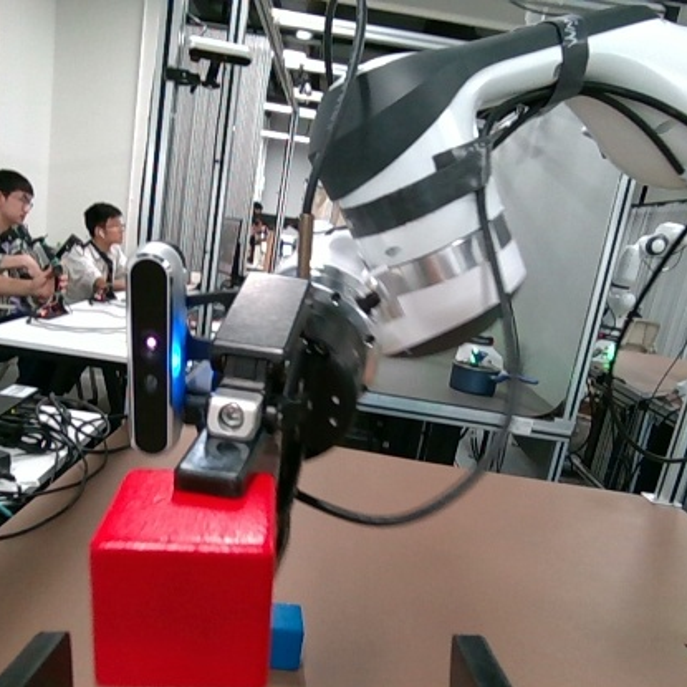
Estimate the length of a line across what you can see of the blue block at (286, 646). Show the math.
True span ≈ 6.6 cm
Opposite edges: (286, 669), (288, 605)
Apparent span = √((288 - 286)² + (669 - 605)²) = 64 px
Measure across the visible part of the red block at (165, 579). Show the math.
True span ≈ 7.1 cm
Opposite edges: (92, 577), (272, 582)
Apparent span = √((272 - 92)² + (582 - 577)²) = 180 px
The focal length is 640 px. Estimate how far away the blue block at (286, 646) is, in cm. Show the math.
Distance = focal length × true span / apparent span = 640 × 6.6 / 64 = 66.0 cm
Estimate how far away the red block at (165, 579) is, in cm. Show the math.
Distance = focal length × true span / apparent span = 640 × 7.1 / 180 = 25.2 cm
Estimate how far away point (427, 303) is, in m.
0.408
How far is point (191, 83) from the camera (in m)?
1.279
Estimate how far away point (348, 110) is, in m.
0.381
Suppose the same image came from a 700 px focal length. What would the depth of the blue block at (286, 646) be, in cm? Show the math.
Distance = focal length × true span / apparent span = 700 × 6.6 / 64 = 72.2 cm
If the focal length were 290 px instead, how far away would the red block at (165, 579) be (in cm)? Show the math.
Distance = focal length × true span / apparent span = 290 × 7.1 / 180 = 11.4 cm
